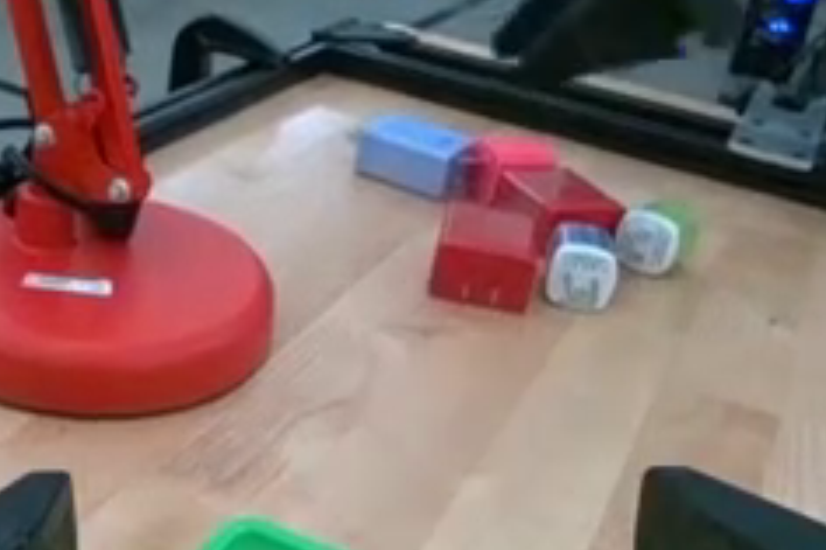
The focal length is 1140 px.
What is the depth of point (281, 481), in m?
0.382
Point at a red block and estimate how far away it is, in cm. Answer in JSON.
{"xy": [484, 257], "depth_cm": 50.4}
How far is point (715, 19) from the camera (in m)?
0.479
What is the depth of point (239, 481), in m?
0.379
